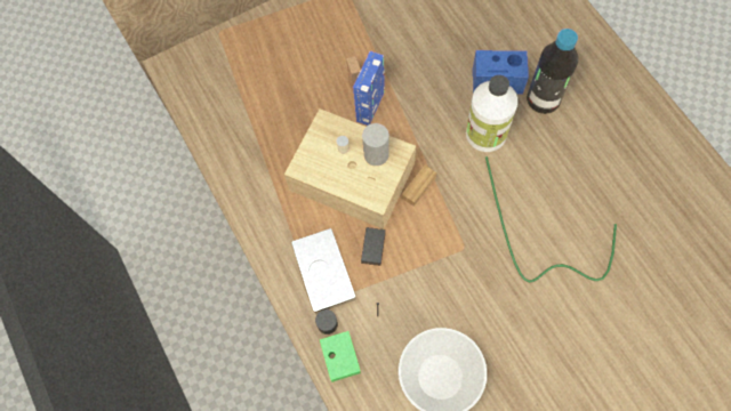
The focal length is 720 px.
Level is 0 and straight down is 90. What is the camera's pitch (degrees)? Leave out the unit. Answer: 68
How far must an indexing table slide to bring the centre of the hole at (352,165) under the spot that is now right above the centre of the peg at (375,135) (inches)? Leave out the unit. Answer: 1.6
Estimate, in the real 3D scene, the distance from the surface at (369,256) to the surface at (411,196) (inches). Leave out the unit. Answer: 4.7
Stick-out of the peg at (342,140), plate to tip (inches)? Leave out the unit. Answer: 1.1
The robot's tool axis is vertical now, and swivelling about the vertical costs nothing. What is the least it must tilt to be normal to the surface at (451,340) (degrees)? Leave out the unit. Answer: 62
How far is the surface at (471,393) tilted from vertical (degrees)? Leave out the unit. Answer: 29
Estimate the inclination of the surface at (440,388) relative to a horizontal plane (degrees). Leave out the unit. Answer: 0
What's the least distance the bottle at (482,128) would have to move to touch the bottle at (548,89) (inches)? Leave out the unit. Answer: 2.3
